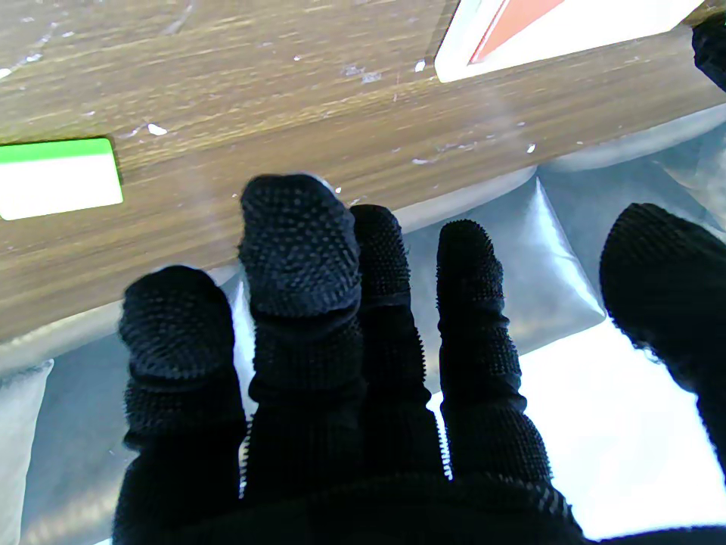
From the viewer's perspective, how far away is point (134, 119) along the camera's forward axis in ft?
0.569

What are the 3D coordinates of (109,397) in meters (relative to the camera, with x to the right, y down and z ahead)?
(-0.268, 0.131, 0.435)

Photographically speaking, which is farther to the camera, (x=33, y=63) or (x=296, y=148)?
(x=296, y=148)

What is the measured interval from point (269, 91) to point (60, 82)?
7.9 centimetres

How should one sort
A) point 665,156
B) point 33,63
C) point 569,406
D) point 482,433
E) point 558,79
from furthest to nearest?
point 665,156
point 569,406
point 558,79
point 33,63
point 482,433

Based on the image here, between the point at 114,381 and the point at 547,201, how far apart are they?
553 mm

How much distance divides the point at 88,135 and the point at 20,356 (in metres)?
0.389

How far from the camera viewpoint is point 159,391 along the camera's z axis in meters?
0.075

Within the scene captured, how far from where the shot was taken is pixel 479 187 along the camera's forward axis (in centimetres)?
50.7

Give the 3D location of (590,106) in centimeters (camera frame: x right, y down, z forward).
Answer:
(20.7, -15.1, 37.3)

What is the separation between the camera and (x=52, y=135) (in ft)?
0.537

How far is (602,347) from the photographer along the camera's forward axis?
51.6 centimetres

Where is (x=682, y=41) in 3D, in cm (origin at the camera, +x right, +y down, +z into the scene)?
(23.8, -17.2, 30.2)

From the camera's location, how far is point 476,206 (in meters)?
0.516

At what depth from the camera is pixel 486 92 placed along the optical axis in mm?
272

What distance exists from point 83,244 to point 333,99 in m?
0.194

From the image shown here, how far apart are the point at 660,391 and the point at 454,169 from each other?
393 mm

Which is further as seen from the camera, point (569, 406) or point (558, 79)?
point (569, 406)

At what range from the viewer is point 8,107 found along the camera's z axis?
14.3 cm

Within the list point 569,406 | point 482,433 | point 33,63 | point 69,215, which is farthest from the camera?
point 569,406

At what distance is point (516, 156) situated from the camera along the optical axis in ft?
1.493

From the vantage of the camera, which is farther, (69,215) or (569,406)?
(569,406)

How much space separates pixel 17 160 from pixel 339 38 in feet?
0.450
